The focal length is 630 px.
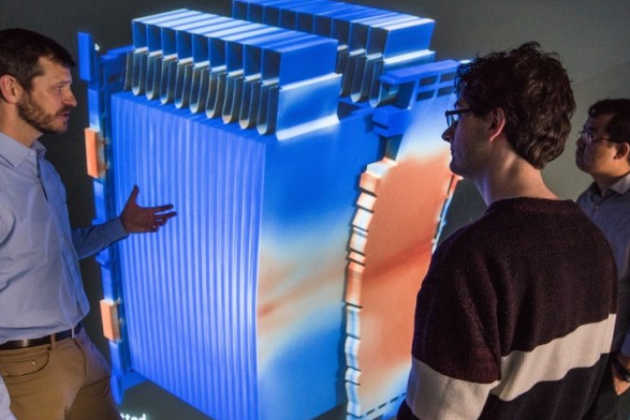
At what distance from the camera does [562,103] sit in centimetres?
108

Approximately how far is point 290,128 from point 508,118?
0.86m

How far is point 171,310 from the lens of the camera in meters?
2.23

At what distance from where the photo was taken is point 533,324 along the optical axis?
1.02m

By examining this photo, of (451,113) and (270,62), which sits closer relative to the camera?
(451,113)

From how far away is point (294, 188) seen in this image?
1.93 metres

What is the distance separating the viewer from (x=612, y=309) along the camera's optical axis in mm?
1173

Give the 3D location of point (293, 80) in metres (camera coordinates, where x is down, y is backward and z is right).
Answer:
(-0.36, -1.79, -0.06)

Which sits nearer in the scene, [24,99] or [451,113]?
[451,113]

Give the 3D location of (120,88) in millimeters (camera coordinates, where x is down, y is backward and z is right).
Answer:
(-398, -2120, -634)

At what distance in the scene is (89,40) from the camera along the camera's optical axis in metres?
2.13

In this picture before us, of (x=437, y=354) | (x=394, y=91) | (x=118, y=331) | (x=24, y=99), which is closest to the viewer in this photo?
(x=437, y=354)

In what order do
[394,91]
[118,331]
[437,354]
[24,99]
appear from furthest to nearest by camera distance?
1. [118,331]
2. [394,91]
3. [24,99]
4. [437,354]

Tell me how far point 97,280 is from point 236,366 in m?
0.69

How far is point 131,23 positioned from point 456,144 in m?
1.39

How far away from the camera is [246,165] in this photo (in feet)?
6.15

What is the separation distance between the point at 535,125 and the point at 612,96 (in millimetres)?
1223

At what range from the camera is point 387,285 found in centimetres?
219

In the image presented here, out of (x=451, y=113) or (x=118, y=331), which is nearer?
(x=451, y=113)

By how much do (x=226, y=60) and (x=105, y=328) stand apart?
3.78 feet

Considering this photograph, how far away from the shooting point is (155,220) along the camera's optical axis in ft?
6.59

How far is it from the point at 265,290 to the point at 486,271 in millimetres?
1114

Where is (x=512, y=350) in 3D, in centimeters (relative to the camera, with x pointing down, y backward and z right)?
(24, -105, 34)
